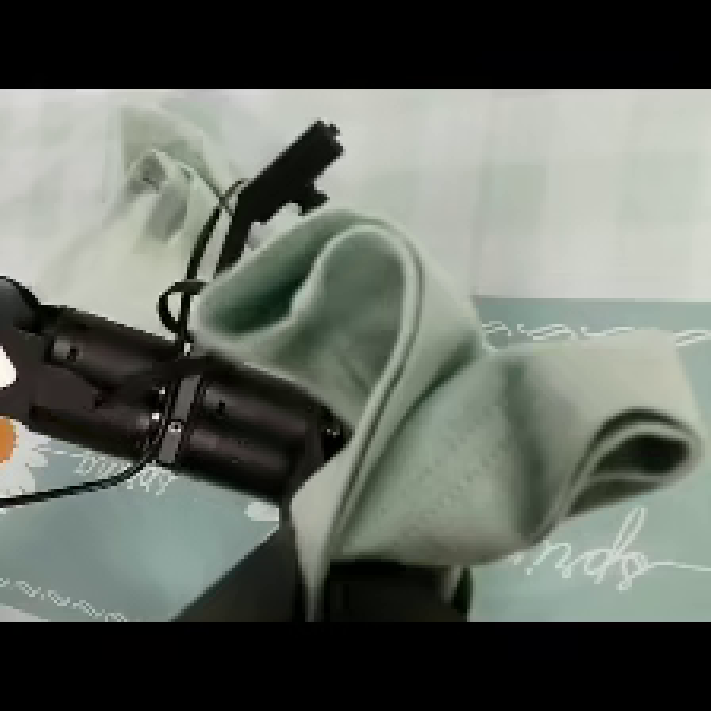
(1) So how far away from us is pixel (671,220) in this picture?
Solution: 0.381 m
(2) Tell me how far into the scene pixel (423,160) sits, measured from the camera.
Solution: 0.452 m
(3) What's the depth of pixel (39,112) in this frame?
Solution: 0.629 m
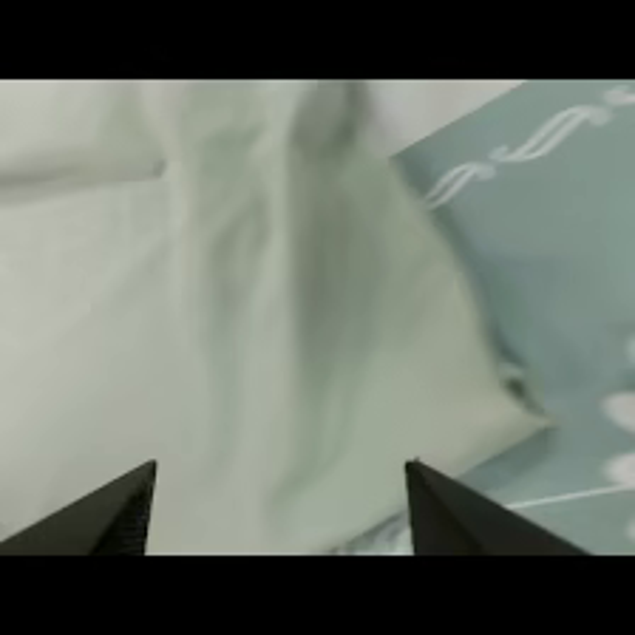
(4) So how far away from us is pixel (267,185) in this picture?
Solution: 0.280 m
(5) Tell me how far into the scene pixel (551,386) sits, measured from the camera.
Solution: 0.224 m
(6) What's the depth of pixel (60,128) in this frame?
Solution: 0.352 m
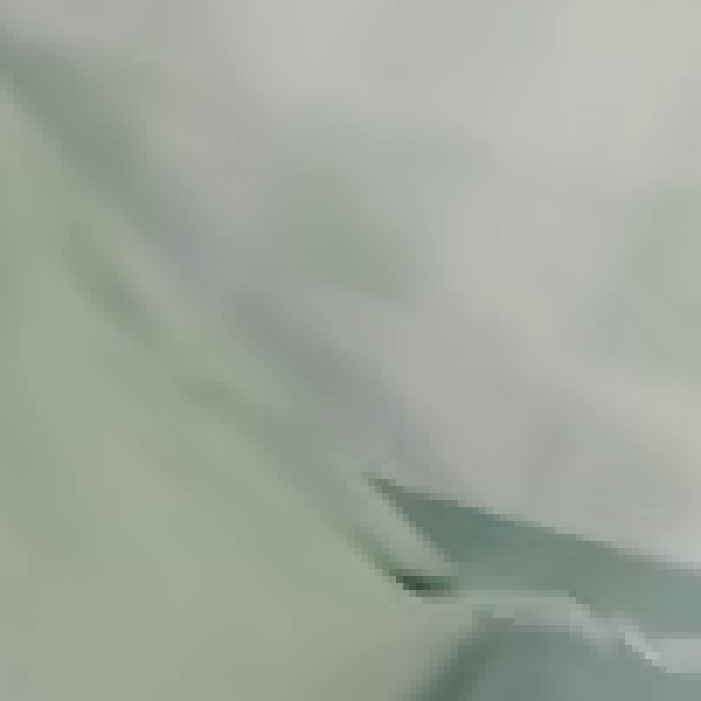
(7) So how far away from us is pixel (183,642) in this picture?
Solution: 0.390 m
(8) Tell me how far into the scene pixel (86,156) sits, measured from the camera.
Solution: 0.395 m
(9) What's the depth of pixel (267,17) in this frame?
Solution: 0.378 m
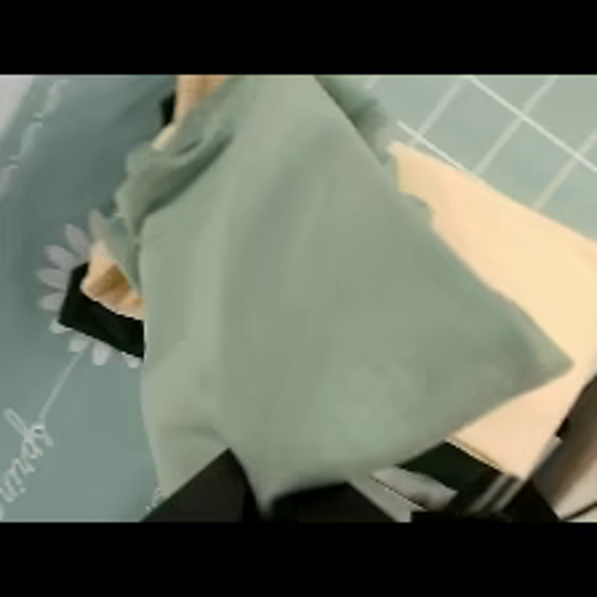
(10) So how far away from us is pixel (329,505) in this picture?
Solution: 0.140 m
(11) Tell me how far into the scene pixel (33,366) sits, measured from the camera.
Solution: 0.503 m
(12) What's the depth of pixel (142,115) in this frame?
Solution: 0.460 m
